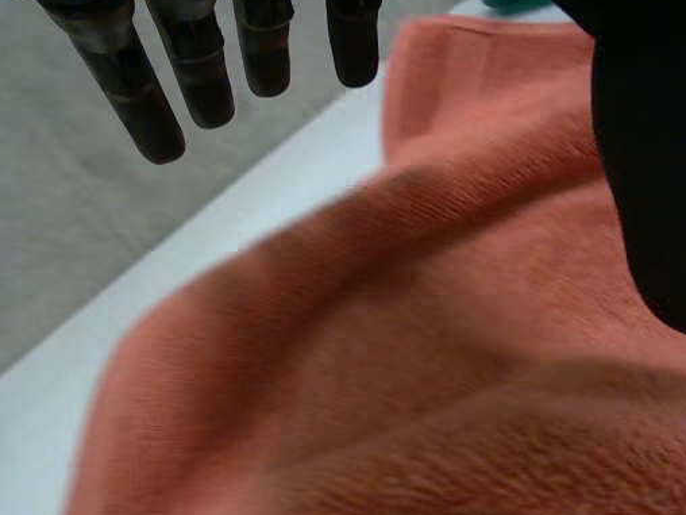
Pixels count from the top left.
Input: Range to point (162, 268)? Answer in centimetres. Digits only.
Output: 54.1
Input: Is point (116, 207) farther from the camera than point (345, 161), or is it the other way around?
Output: point (116, 207)
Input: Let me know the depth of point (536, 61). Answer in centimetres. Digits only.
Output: 36.8
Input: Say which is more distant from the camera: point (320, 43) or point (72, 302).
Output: point (320, 43)
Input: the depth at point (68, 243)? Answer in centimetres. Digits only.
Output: 58.5
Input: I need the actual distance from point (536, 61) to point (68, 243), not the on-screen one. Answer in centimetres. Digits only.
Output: 49.8
